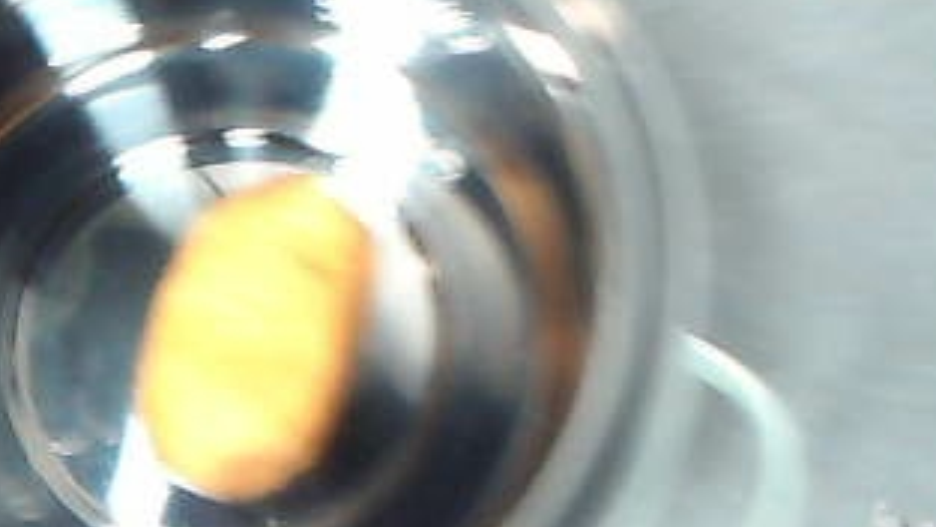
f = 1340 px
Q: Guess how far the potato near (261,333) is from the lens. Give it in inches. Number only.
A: 13.3
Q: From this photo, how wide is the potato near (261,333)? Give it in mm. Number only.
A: 55
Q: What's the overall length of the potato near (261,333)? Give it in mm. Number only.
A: 89
